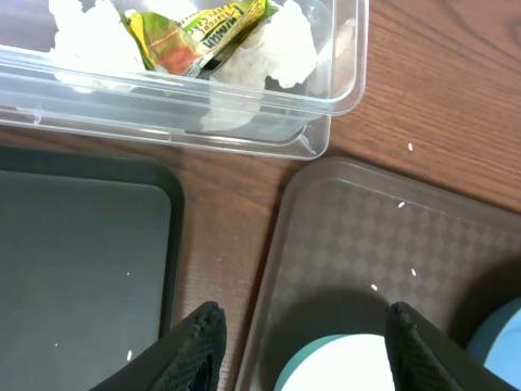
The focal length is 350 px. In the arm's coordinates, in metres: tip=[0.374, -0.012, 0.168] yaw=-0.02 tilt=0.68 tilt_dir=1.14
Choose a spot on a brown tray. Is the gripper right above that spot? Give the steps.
Brown tray: at (385, 240)
Going straight down, the gripper lands at: (227, 276)
Gap right in the picture ≈ 0.129 m
Gap up in the picture ≈ 0.028 m
Picture right, in the arm's axes = (cos(yaw), sin(yaw)) = (cos(-0.02), sin(-0.02)) = (1.000, -0.020)
Picture up, in the arm's axes = (-sin(yaw), cos(yaw)) = (0.020, 1.000)
Move = gap right × picture right + gap up × picture up = 0.129 × (1.000, -0.020) + 0.028 × (0.020, 1.000) = (0.130, 0.025) m
Goal = tip + move = (0.374, -0.012) + (0.130, 0.025) = (0.504, 0.013) m
Distance to move = √(0.130² + 0.025²) = 0.132 m
Lined up (within 0.02 m)? 0.132 ≥ 0.02, so no
